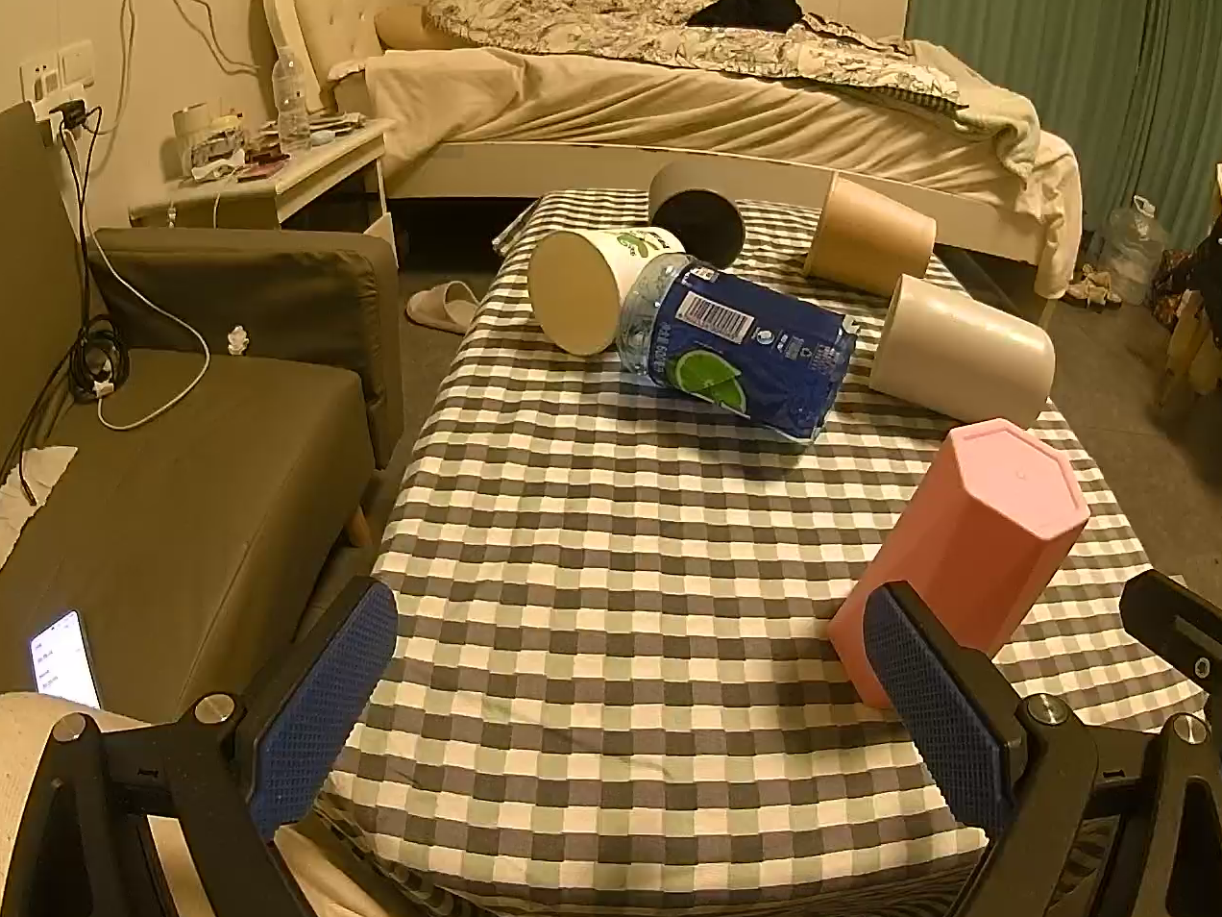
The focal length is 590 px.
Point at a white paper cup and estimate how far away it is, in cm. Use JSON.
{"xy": [583, 274], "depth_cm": 30.9}
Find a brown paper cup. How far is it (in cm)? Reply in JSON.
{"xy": [871, 239], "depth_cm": 38.5}
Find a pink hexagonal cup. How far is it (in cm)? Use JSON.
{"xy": [994, 517], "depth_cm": 13.4}
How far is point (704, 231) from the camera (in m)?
0.404
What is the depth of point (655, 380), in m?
0.298
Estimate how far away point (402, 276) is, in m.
1.472
